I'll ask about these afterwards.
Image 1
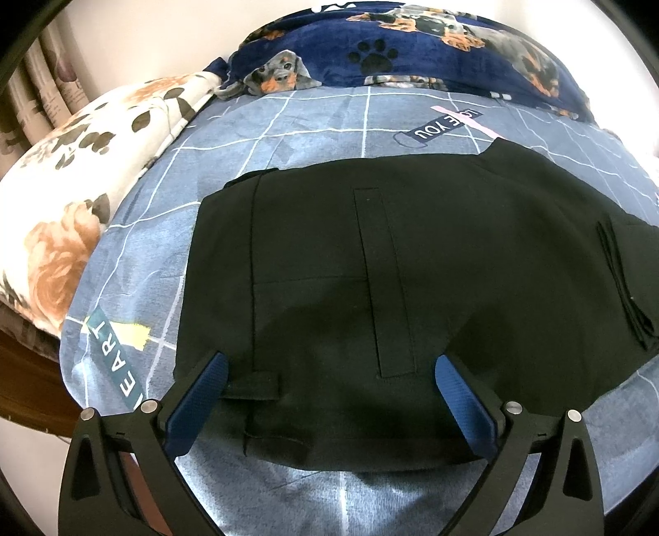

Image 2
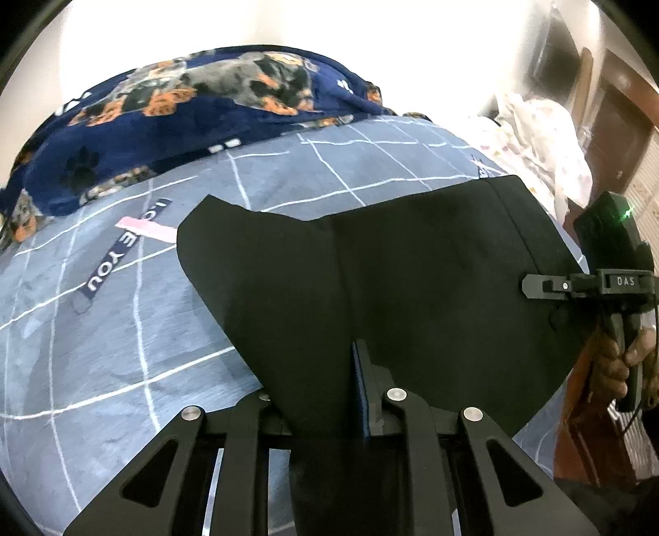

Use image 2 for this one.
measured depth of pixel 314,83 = 339 mm
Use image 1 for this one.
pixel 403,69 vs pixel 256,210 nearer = pixel 256,210
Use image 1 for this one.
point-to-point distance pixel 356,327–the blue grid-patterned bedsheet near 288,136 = 235 mm
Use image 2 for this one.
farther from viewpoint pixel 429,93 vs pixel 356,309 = pixel 429,93
